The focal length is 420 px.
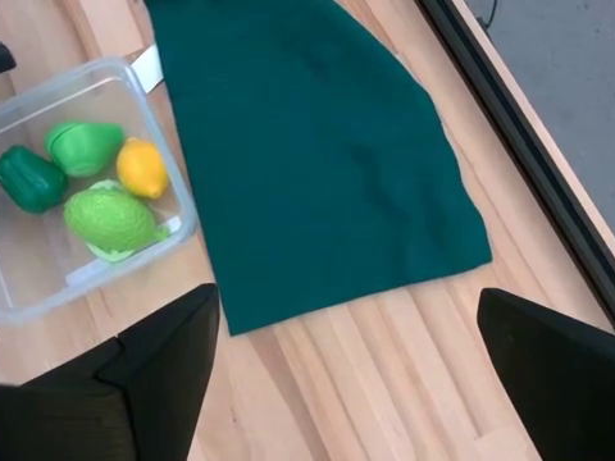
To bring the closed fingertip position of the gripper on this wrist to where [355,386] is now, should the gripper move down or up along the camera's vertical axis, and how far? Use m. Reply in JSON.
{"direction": "down", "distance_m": 0.107}

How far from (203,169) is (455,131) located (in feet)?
0.747

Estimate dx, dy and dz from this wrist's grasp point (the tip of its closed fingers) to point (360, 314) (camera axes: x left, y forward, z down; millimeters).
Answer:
(-34, 237, 50)

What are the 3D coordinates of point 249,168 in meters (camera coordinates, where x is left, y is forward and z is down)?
(0.052, 0.373, -0.055)

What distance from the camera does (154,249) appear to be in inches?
11.78

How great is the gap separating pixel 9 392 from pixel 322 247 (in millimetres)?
320

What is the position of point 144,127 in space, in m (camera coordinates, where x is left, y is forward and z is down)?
(0.153, 0.390, -0.096)

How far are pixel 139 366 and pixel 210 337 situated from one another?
3.3 centimetres

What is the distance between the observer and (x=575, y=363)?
7.6 centimetres

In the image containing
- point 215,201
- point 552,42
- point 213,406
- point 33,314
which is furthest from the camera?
point 552,42

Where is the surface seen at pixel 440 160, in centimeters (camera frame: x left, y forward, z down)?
(-11.4, 35.8, -6.0)

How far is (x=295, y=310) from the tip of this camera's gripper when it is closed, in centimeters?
24.4

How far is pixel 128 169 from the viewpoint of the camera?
0.340m

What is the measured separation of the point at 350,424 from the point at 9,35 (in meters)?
0.495

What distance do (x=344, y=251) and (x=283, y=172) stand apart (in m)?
0.088

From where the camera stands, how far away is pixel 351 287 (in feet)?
1.142

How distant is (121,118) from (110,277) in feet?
0.557

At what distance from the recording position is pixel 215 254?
361 millimetres

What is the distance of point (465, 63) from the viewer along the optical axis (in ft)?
1.226

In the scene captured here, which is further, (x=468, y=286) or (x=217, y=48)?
(x=217, y=48)

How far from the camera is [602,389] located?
0.070m

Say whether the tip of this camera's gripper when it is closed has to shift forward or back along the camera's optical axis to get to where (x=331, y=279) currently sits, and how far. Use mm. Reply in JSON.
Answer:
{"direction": "forward", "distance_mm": 241}

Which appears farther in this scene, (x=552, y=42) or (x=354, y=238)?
(x=552, y=42)

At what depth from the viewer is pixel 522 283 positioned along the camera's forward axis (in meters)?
0.343

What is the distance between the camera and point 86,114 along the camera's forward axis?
0.396 m

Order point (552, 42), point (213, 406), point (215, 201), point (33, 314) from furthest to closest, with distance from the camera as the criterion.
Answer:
point (552, 42), point (215, 201), point (213, 406), point (33, 314)

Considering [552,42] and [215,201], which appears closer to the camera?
[215,201]
